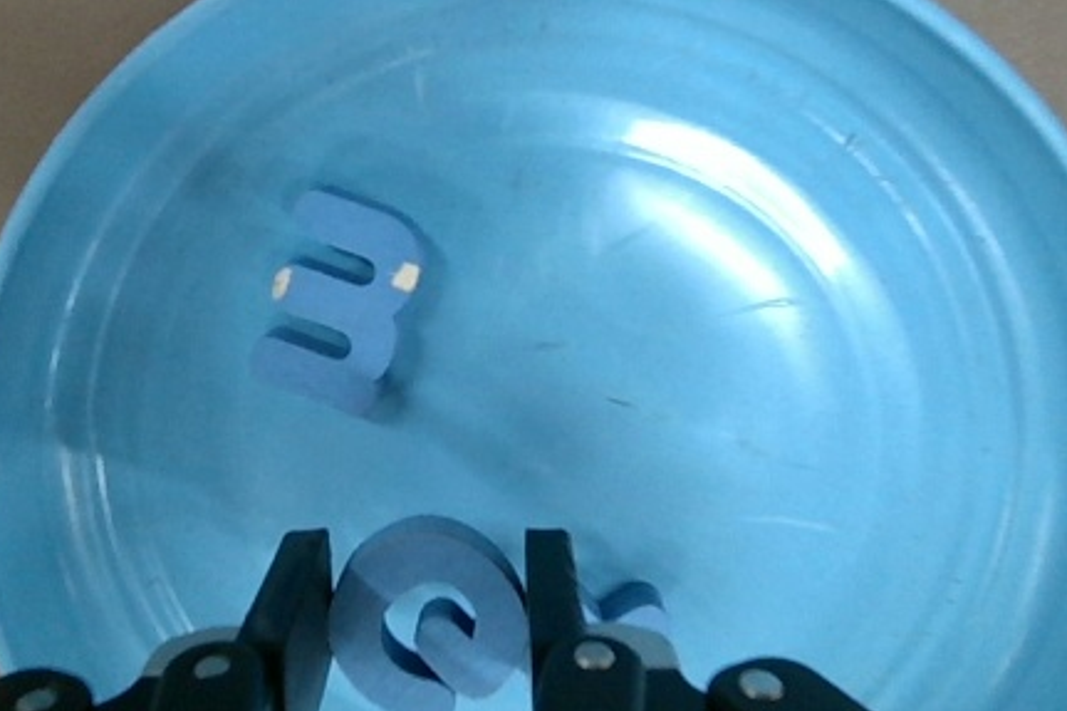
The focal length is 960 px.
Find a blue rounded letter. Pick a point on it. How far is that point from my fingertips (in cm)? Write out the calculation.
Where the fingertips would meet: at (425, 588), depth ≈ 16.4 cm
Blue rounded letter: at (431, 637), depth ≈ 14.7 cm
Forward = object depth − fingertip depth = 14.7 − 16.4 = -1.7 cm
Right of the fingertips ≈ 0.2 cm
Down from the fingertips ≈ 0.1 cm
Total distance = √(forward² + right² + down²) = √((-1.7)² + 0.2² + 0.1²) = 1.7 cm
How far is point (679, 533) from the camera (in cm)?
17.8
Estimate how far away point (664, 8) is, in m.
0.15
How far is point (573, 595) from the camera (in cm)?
13.6
